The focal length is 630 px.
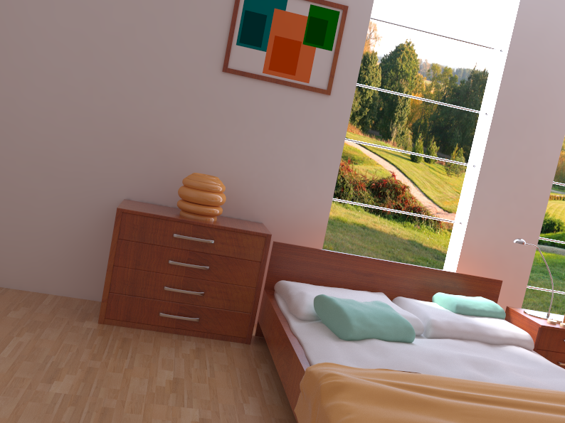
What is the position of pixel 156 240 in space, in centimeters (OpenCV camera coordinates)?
(-66, 15, 329)

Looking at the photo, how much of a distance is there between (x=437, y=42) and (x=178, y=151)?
129 inches

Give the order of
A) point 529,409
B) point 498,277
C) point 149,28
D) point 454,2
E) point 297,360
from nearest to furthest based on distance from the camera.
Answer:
point 529,409
point 297,360
point 149,28
point 498,277
point 454,2

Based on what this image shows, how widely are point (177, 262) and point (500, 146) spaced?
83.8 inches

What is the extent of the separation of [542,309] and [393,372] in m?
4.26

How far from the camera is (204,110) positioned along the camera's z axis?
3643 mm

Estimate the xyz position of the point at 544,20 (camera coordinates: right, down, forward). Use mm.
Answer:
(1603, -1168, 3881)

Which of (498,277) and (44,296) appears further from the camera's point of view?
(498,277)

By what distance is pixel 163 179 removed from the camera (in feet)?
12.0

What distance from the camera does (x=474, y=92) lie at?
19.6 feet

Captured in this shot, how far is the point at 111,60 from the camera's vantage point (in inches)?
139

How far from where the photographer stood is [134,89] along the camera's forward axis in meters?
3.57

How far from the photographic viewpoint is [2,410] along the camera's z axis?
2191 mm

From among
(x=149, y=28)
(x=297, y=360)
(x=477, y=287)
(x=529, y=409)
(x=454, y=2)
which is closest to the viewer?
(x=529, y=409)

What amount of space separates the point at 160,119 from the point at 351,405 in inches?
85.9

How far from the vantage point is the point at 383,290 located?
368 centimetres

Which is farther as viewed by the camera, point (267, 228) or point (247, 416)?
point (267, 228)

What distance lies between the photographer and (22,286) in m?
3.61

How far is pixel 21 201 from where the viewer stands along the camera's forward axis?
3.56 m

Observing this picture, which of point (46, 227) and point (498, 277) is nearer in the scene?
point (46, 227)

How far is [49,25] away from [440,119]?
374cm

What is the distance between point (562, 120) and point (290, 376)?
101 inches

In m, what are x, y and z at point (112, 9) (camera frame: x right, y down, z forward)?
(-0.93, -1.10, 3.50)
